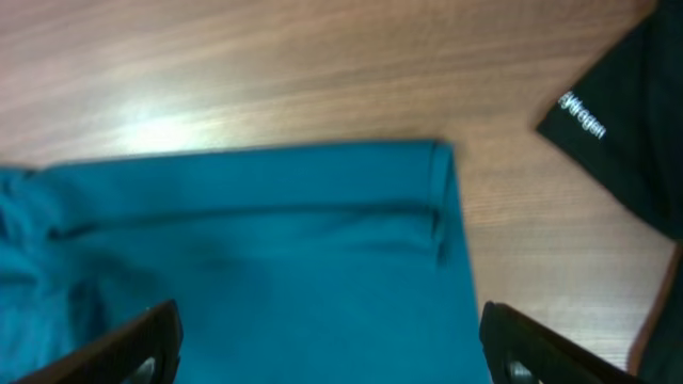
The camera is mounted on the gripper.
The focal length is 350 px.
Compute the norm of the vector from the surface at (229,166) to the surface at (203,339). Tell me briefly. Roughly 20.9 cm.
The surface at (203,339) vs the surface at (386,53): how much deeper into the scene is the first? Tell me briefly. Around 8.0 cm, I think.
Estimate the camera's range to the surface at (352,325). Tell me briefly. About 36.5 cm.
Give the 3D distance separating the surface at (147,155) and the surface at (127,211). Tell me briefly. About 7.3 cm apart.
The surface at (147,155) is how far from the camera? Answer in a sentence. That's 39.1 cm.
